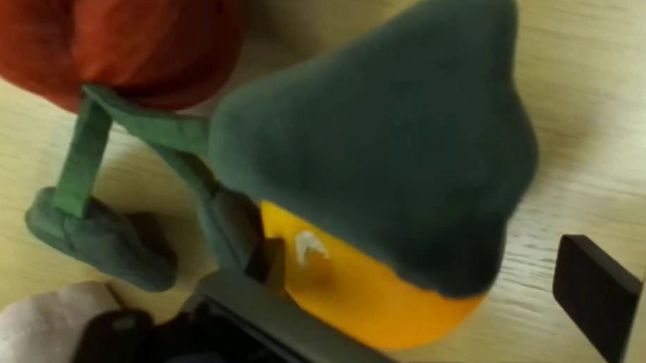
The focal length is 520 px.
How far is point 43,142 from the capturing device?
0.747 ft

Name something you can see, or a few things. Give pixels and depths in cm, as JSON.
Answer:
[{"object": "orange fruit", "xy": [366, 298], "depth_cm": 15.5}]

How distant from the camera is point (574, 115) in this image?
173 mm

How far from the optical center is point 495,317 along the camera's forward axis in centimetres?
20.9

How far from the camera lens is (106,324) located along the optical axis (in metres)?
0.099

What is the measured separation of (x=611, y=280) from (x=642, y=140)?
0.074 meters

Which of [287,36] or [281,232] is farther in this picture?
[287,36]

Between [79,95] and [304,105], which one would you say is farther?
[79,95]

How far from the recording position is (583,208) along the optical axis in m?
0.185

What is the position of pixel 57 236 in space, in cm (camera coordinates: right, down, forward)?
(-9.5, 2.0, 18.5)

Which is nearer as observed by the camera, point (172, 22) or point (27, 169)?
point (172, 22)

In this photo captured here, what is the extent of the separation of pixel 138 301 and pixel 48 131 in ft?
0.295

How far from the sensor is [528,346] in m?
0.211

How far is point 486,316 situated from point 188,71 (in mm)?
150

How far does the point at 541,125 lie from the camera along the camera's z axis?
6.95 inches

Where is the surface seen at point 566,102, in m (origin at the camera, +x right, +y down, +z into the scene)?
(0.081, -0.026, 0.172)

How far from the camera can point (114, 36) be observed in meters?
0.127

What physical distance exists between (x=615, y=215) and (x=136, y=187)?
19.0 cm
